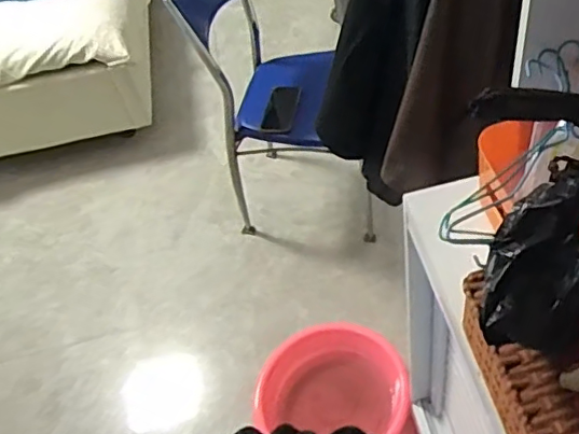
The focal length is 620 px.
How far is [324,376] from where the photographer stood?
1485 millimetres

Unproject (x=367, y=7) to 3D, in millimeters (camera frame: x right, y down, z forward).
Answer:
(118, -315, 906)

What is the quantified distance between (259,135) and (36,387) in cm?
83.2

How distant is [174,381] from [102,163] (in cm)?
87.2

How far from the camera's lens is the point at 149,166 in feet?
7.051

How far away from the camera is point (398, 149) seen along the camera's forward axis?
0.926m

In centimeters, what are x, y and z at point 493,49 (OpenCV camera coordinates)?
(29.3, -24.2, 84.3)

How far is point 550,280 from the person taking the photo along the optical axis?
52.8cm

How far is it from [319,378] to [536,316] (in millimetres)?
1013

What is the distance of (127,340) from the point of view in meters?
1.739

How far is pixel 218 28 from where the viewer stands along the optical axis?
2.519 metres

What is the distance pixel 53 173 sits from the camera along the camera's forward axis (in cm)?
211.9

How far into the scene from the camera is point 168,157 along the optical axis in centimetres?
219.9

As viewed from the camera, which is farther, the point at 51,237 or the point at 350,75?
the point at 51,237

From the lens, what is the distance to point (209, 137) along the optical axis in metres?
2.204

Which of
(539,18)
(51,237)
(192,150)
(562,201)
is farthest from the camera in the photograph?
(192,150)

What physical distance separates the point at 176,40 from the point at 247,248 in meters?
1.129

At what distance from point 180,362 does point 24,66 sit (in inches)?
38.93

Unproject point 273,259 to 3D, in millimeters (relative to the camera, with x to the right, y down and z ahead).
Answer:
(-36, 117, 1826)

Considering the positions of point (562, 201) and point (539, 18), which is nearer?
point (562, 201)

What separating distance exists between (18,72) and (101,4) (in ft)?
1.038

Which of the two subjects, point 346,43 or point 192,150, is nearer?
point 346,43

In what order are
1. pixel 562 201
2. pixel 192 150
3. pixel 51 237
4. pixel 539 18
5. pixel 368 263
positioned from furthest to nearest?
1. pixel 192 150
2. pixel 51 237
3. pixel 368 263
4. pixel 539 18
5. pixel 562 201
